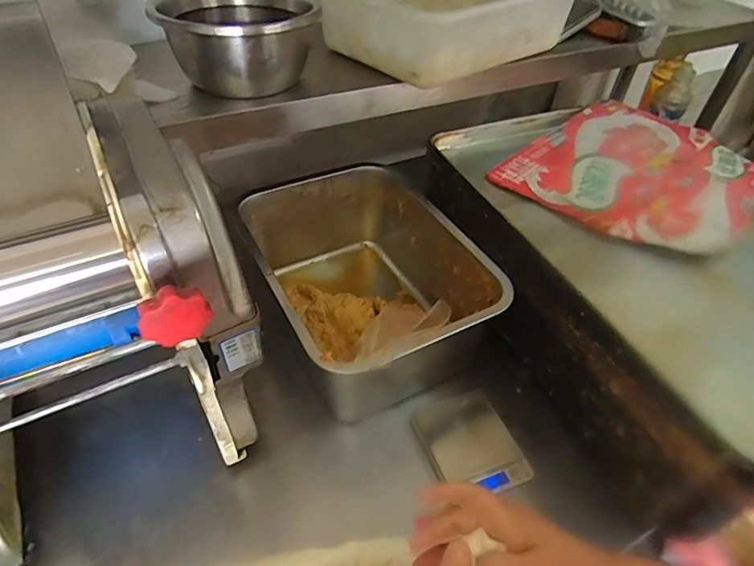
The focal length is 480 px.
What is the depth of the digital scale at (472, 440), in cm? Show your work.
Edge pixels: (447, 397), (496, 492)
Physical size ~ 12.9 cm
Apparent size = sqrt((496 - 447)**2 + (492 - 397)**2) = 107 px
Depth = focal length * physical size / apparent size = 480 * 12.9 / 107 = 57.9 cm
